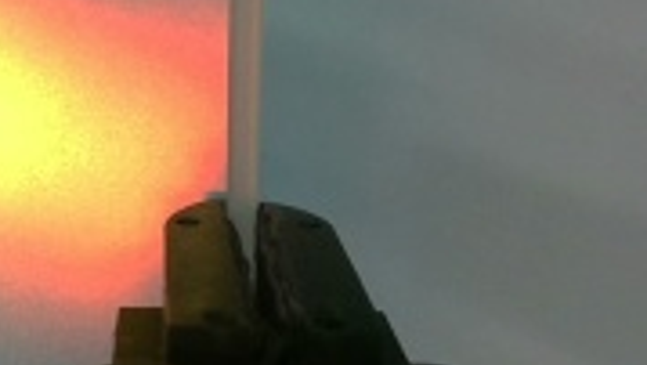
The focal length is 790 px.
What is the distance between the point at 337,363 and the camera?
0.074 metres

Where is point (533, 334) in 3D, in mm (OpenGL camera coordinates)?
(40, -30, -162)

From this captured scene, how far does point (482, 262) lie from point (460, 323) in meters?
0.013

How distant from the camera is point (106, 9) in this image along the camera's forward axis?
8.6cm

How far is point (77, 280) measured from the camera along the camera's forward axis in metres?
0.090

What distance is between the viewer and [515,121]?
6.56 inches

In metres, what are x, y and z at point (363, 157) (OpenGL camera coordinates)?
(0.007, 0.005, -0.165)

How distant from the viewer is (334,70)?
0.549 ft

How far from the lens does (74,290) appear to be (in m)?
0.090

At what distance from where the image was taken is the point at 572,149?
0.166 meters

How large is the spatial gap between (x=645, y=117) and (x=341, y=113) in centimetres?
5.8

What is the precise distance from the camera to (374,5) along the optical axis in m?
0.169

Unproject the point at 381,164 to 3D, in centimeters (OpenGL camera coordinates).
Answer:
(1.1, 0.4, -16.5)

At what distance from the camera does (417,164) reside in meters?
0.166
